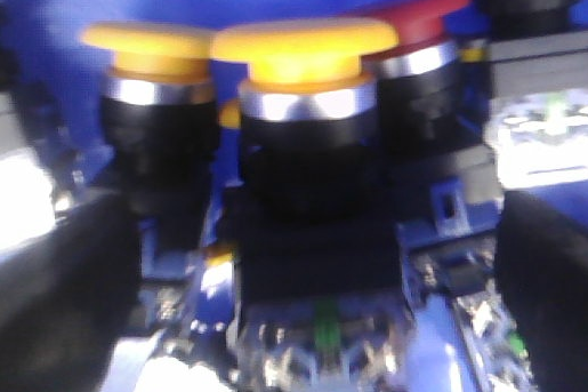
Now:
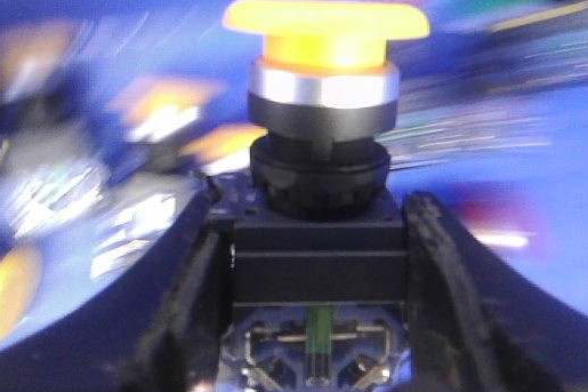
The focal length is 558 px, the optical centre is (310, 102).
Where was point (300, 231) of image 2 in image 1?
moved
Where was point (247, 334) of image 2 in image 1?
moved
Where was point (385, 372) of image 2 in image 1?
moved
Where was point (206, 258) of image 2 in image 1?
on the gripper
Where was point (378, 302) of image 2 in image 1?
moved
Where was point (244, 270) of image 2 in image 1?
moved
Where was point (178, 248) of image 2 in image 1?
on the gripper
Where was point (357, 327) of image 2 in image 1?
moved
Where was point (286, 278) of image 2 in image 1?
moved
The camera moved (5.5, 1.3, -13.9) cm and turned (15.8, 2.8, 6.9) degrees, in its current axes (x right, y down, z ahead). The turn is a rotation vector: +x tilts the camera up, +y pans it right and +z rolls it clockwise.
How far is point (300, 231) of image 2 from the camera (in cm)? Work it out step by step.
In image 1: it moved, so can't triangulate
Depth ≈ 10.3 cm
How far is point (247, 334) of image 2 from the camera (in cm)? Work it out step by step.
In image 1: it moved, so can't triangulate
Depth ≈ 10.6 cm
